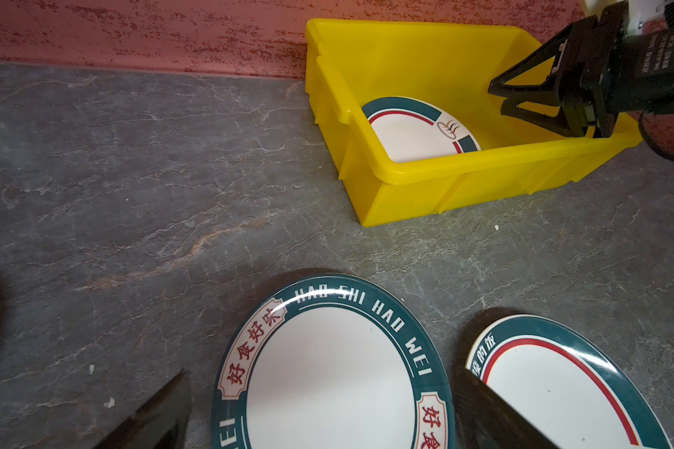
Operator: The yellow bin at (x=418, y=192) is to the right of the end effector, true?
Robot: Yes.
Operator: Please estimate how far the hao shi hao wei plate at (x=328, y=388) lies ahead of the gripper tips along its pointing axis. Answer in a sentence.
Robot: To be level with the hao shi hao wei plate at (x=328, y=388), the gripper must still advance 7.5 centimetres.
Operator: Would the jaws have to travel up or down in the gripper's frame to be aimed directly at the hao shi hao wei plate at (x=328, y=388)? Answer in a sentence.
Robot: In the gripper's frame, the vertical direction toward the hao shi hao wei plate at (x=328, y=388) is down.
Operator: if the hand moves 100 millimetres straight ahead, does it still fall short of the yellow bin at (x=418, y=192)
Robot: Yes.
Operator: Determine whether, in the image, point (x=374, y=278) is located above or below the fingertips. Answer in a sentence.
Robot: In the image, point (x=374, y=278) is above the fingertips.
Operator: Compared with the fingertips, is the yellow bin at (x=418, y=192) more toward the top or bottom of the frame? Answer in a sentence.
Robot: The yellow bin at (x=418, y=192) is nearer the top of the frame than the fingertips.
